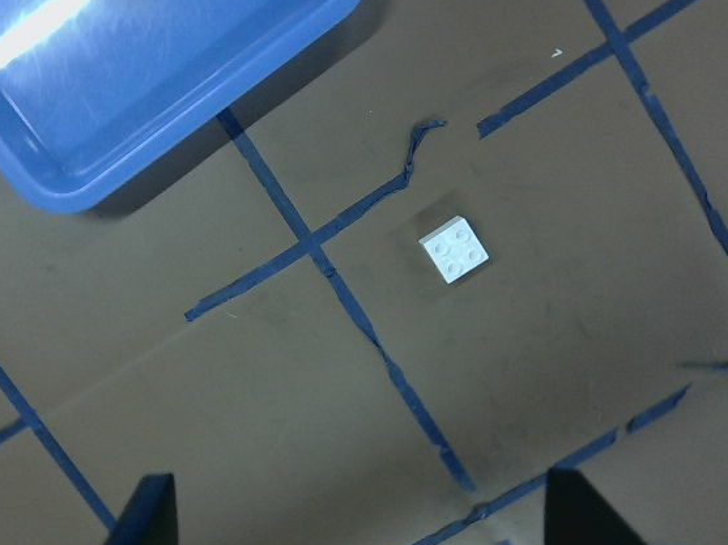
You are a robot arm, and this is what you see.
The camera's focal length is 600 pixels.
Q: In this image, how far are the gripper's fingertips from the white block seen at (454,246)?
1) 54.3 centimetres 2) 26.0 centimetres 3) 113.3 centimetres 4) 236.7 centimetres
A: 2
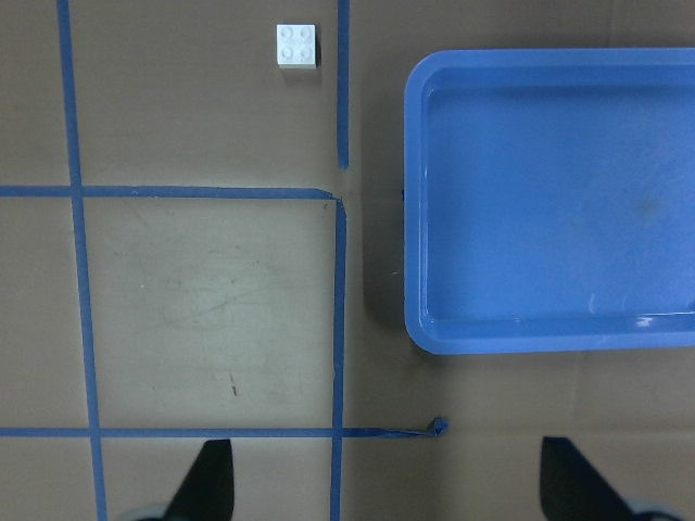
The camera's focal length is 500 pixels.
Q: In this image, how far are the gripper's fingertips from the tray seen at (551,156)?
1) 158.5 centimetres 2) 77.8 centimetres 3) 38.2 centimetres
A: 3
